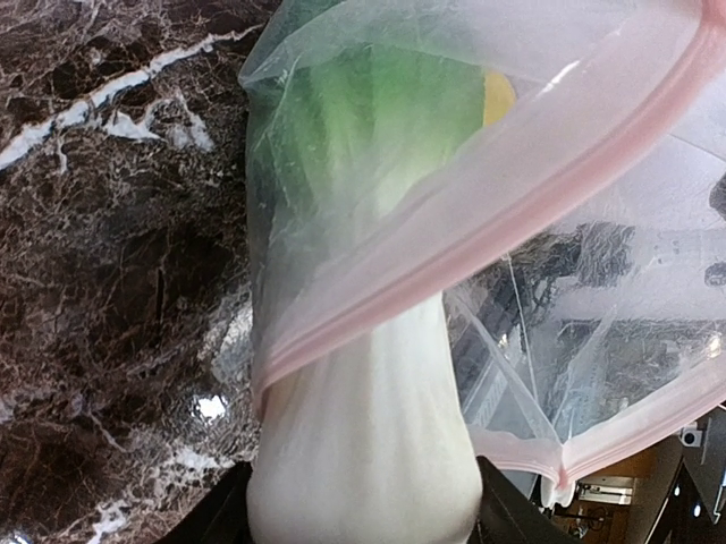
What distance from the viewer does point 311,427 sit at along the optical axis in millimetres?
67

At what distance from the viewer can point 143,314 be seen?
0.384 feet

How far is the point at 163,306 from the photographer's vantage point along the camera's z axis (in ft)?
0.40

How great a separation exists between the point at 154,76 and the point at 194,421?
12.8cm

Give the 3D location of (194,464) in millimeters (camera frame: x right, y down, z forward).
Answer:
(-60, 72, 127)

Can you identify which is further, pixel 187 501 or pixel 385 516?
pixel 187 501

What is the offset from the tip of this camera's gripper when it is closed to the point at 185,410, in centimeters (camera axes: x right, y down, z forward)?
(-6.4, -0.4, 3.4)

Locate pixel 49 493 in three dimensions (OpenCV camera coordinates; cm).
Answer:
(-9.6, 6.9, 8.3)

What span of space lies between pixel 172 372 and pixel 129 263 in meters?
0.04

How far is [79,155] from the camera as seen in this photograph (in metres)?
0.10

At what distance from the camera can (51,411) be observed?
3.49 inches

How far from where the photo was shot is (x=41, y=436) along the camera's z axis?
0.277 feet

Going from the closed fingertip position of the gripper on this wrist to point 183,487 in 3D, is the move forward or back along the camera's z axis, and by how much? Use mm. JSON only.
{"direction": "forward", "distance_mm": 30}

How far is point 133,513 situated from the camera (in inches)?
4.12

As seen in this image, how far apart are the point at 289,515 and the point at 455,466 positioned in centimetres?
3.2

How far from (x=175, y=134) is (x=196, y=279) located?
54mm

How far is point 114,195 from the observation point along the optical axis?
0.355 ft

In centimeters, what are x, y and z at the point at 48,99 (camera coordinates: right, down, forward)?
(-9.5, -5.5, 8.7)

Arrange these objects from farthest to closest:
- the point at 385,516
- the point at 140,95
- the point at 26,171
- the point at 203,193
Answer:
the point at 203,193
the point at 140,95
the point at 26,171
the point at 385,516

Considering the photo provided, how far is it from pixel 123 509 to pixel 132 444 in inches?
1.01

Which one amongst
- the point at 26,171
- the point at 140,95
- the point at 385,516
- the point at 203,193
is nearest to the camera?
the point at 385,516

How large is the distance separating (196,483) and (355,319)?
11.2 centimetres

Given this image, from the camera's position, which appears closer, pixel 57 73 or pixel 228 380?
pixel 57 73

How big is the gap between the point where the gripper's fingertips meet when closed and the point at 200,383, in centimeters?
7.3

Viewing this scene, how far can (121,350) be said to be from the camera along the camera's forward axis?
11.0 cm

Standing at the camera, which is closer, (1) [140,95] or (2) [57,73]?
(2) [57,73]

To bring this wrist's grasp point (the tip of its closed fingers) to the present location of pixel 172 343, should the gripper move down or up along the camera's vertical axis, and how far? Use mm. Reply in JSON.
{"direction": "up", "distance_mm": 29}
